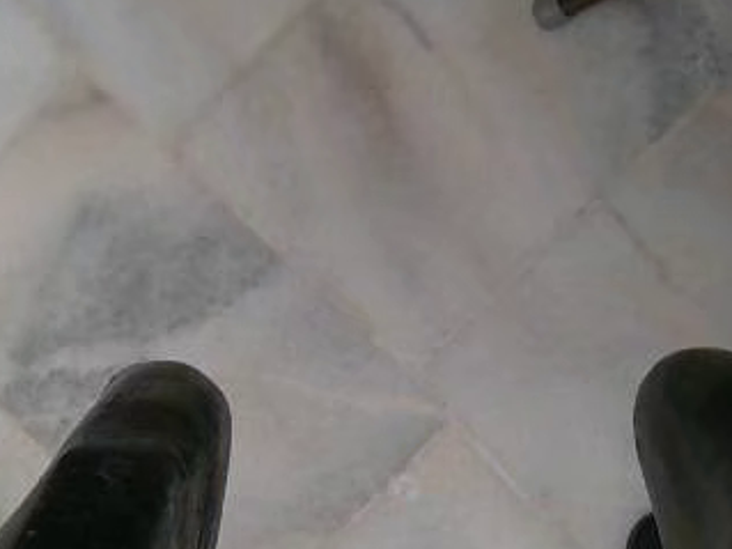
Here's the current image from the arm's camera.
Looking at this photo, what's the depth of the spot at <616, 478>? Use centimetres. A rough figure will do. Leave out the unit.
64
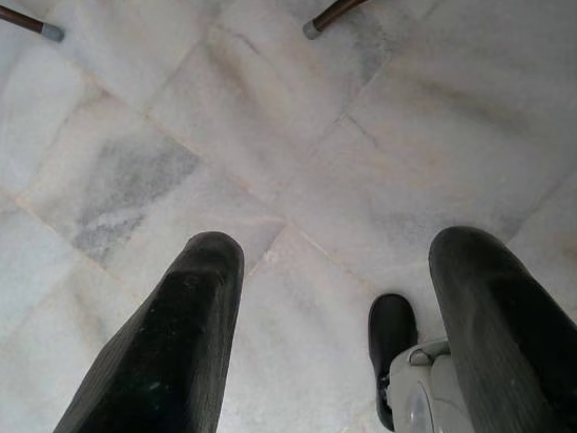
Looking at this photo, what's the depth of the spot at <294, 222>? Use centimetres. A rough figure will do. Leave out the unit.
66
